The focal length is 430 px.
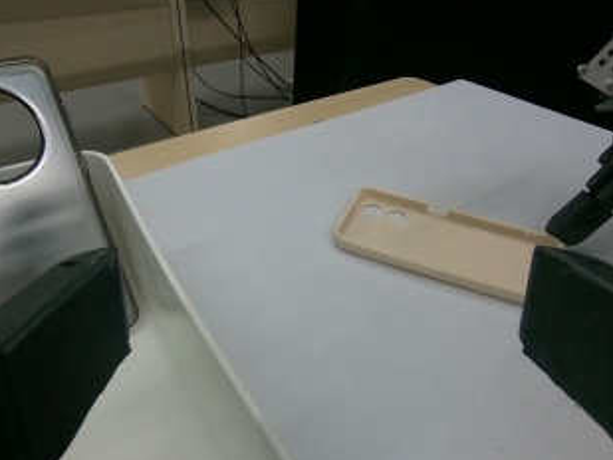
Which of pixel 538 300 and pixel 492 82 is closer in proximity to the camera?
pixel 538 300

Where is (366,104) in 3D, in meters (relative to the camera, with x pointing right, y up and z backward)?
(0.085, 0.182, -0.627)

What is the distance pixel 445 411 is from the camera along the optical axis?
0.238 metres

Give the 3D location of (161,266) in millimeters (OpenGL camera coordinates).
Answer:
(-60, -15, -176)

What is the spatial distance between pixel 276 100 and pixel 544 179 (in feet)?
6.129

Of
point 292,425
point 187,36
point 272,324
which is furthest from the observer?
point 187,36

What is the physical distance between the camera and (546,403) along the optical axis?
0.808ft

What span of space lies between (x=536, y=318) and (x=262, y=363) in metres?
0.189

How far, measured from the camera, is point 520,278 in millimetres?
327

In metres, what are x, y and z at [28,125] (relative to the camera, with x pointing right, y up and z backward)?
(-1.319, 0.495, -1.977)

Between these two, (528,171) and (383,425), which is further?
(528,171)

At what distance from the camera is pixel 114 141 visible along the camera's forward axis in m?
1.860

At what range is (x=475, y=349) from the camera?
0.273 meters

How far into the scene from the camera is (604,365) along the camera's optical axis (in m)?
0.076

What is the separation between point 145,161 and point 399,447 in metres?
0.394

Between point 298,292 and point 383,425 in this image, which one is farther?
point 298,292

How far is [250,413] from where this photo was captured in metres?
0.128

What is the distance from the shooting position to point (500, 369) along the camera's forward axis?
0.861 feet

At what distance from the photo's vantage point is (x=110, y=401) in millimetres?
226

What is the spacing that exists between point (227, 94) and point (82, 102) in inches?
29.86

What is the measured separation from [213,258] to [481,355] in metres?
0.196

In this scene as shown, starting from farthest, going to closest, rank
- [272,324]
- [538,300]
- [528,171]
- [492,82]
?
1. [492,82]
2. [528,171]
3. [272,324]
4. [538,300]

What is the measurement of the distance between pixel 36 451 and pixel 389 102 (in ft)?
1.899
